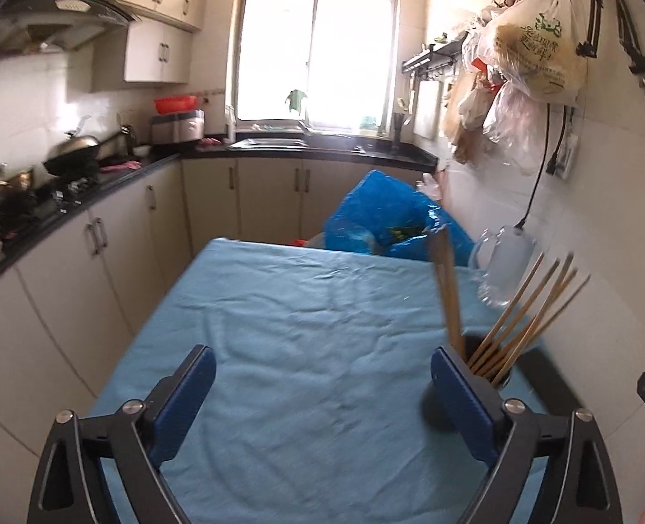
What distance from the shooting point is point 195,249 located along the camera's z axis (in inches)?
67.19

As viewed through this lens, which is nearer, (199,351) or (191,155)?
(199,351)

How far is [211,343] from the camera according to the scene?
35.6cm

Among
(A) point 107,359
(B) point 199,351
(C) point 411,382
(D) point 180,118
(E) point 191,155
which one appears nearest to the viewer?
(B) point 199,351

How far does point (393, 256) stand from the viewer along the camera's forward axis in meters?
0.66

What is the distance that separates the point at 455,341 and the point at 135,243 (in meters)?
1.32

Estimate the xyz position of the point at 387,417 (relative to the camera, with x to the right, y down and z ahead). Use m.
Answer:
(0.077, 0.183, 0.284)

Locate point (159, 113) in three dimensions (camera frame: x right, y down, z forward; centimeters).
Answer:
(-113.3, -104.0, 148.1)

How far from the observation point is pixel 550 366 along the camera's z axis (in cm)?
32.7

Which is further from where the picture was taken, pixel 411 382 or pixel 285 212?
pixel 285 212

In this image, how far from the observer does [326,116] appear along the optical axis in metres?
1.83

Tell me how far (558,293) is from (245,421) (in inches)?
14.45

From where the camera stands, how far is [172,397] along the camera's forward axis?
7.3 cm

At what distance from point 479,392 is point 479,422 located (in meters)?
0.01

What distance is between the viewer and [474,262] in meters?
0.50

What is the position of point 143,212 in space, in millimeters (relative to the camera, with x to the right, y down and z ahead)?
(-856, -244, 1114)

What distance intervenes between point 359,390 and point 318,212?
129.0 cm

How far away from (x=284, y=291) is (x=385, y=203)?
1.580 feet

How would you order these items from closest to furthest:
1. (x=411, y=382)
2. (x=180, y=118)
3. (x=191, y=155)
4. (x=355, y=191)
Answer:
(x=411, y=382) < (x=355, y=191) < (x=180, y=118) < (x=191, y=155)

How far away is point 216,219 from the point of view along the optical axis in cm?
158.6

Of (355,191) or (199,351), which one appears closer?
(199,351)

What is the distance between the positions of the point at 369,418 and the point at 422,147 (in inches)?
65.83

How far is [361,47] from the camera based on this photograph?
152.7 cm
